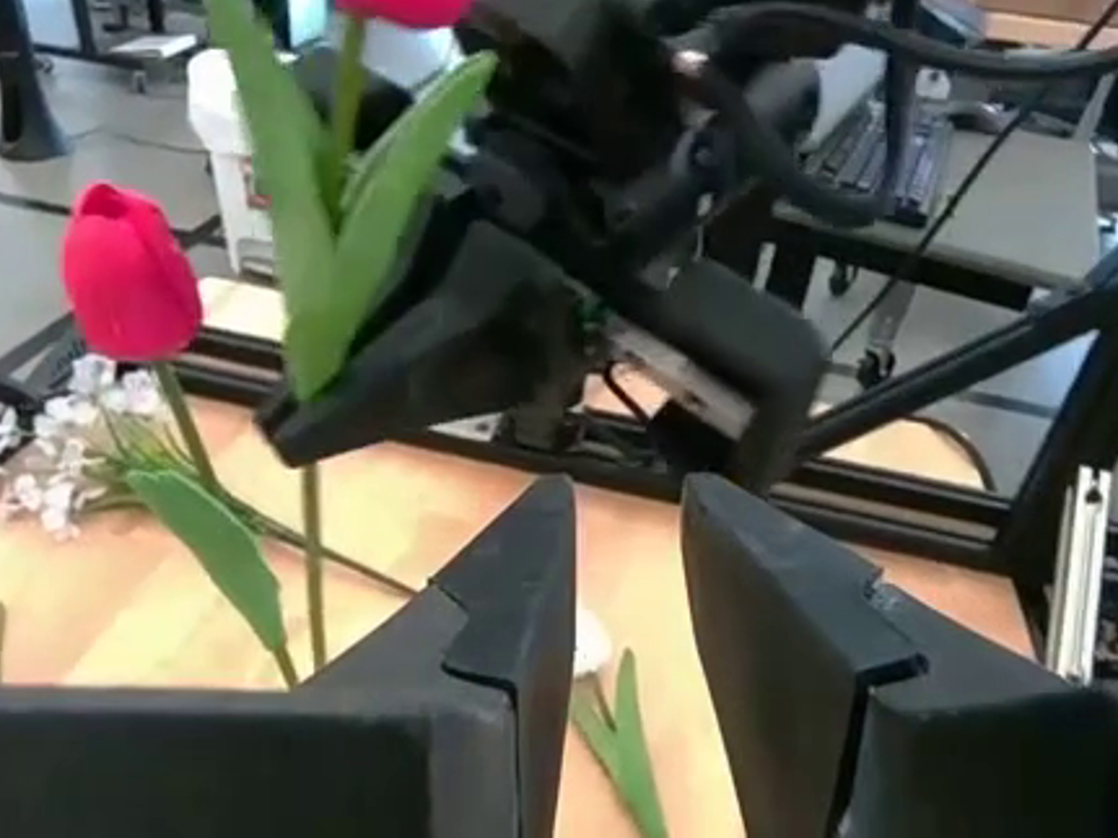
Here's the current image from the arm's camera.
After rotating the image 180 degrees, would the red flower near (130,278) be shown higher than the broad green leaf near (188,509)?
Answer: no
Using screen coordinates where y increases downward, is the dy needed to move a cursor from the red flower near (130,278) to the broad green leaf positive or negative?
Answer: positive
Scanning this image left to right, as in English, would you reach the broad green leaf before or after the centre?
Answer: before
